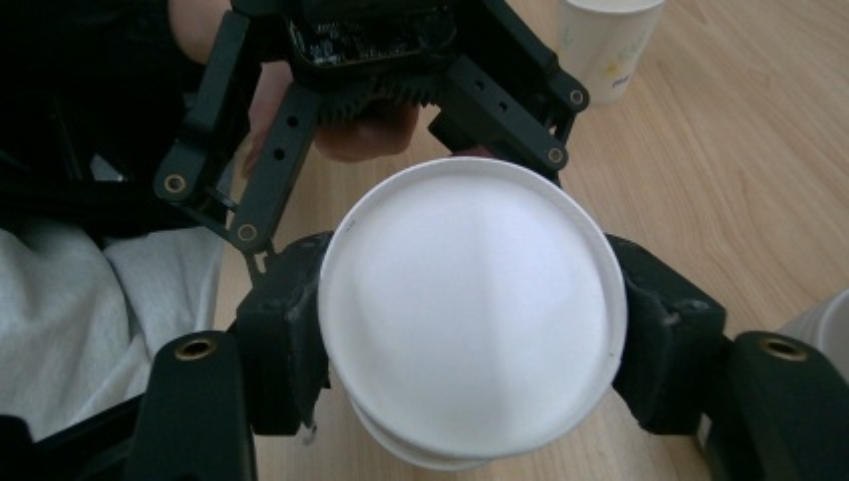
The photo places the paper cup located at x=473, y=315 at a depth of 8 centimeters.
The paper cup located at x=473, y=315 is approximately 5 centimeters in width.
